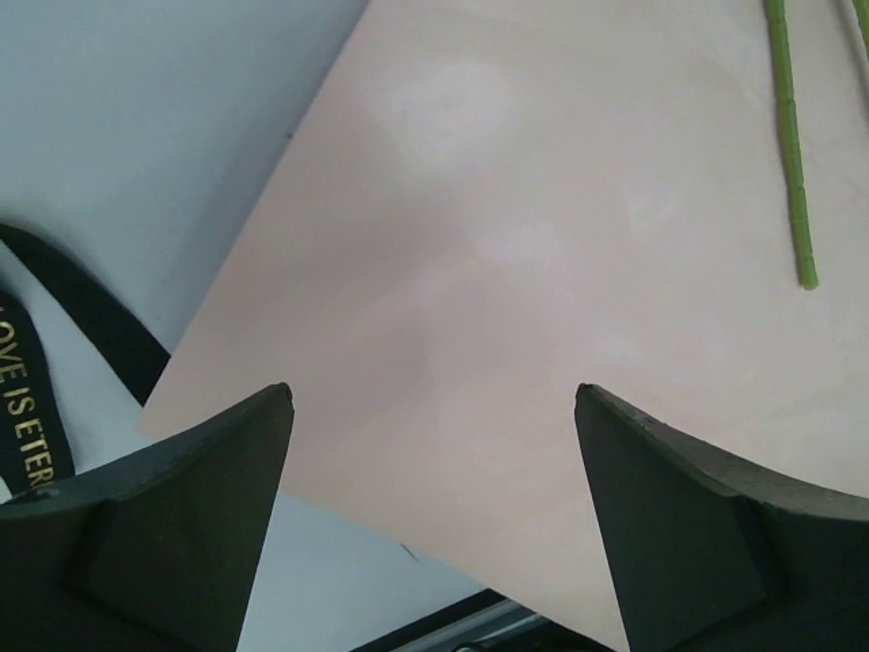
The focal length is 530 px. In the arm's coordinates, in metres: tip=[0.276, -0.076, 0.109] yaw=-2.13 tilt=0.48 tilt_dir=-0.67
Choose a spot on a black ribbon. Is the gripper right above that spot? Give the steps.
Black ribbon: pixel (34, 444)
Where the gripper would land: (424, 288)
Gap right in the image ~ -0.182 m
Gap up in the image ~ -0.068 m
Image right, in the arm's axes = (cos(yaw), sin(yaw)) = (cos(-2.13), sin(-2.13)) = (-0.531, -0.848)
Image up, in the arm's axes = (-sin(yaw), cos(yaw)) = (0.848, -0.531)
Move = gap right * image right + gap up * image up = -0.182 * (-0.531, -0.848) + (-0.068) * (0.848, -0.531) = (0.039, 0.190) m
Goal = tip + move = (0.276, -0.076) + (0.039, 0.190) = (0.315, 0.114) m
Length of the move = sqrt(0.039**2 + 0.190**2) = 0.194 m
Lined up (within 0.02 m)? 0.194 >= 0.02, so no
